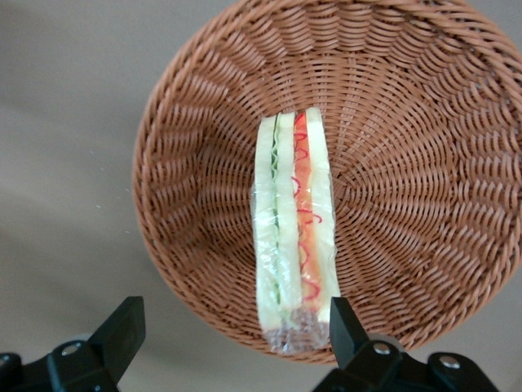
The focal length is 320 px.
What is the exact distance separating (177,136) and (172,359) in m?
0.258

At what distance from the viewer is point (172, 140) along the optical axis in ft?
0.787

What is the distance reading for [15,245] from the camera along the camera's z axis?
1.070 ft

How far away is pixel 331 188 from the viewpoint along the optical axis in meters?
0.207

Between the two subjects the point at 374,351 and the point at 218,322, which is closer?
the point at 374,351

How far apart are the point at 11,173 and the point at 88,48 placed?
0.145m

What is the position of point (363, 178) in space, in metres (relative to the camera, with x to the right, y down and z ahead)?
(0.083, -0.018, 0.263)

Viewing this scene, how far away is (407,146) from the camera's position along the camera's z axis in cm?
25.3

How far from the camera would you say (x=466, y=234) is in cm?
25.6

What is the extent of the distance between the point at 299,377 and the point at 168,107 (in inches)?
12.14

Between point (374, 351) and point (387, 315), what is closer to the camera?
point (374, 351)

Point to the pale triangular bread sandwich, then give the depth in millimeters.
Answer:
(295,236), 192 millimeters

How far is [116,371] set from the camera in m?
0.120

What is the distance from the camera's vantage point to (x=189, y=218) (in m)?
0.279

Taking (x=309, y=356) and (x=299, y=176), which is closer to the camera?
(x=299, y=176)

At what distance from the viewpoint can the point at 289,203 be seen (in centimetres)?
20.1

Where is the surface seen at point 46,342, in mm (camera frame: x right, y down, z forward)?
(-251, 163, 364)

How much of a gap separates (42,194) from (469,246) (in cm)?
38.7
